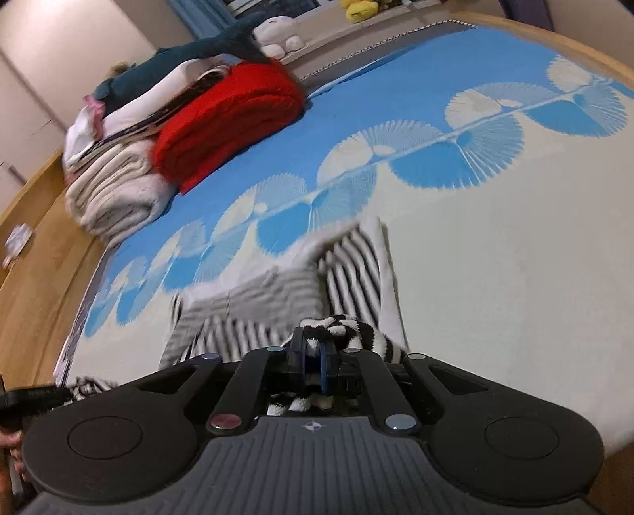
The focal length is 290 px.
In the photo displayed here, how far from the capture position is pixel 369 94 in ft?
2.43

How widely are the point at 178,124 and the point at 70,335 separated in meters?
0.95

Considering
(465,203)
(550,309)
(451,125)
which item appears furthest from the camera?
(451,125)

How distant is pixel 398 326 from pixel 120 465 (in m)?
0.31

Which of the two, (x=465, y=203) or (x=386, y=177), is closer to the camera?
(x=465, y=203)

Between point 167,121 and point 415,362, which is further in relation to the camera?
point 167,121

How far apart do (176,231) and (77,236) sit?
2.495 ft

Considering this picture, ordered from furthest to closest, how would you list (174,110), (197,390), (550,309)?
(174,110)
(550,309)
(197,390)

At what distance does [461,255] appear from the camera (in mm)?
325

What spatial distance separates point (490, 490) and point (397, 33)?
4.829ft

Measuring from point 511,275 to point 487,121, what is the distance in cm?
33.6

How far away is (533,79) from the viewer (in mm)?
424

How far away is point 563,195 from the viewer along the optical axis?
28.1 centimetres

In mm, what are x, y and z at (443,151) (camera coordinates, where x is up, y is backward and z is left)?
(195, -447, -220)

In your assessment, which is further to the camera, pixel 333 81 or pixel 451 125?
pixel 333 81

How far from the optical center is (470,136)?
43.4 cm

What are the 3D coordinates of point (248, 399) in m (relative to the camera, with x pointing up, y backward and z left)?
(-0.032, -0.065, 0.016)

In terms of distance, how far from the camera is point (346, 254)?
399 mm

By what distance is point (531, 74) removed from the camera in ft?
1.43

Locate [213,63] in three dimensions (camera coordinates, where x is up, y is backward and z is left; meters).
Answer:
(0.746, -0.862, 0.374)

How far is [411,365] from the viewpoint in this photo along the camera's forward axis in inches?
3.31

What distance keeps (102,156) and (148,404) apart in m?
1.27

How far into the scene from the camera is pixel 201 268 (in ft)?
2.03
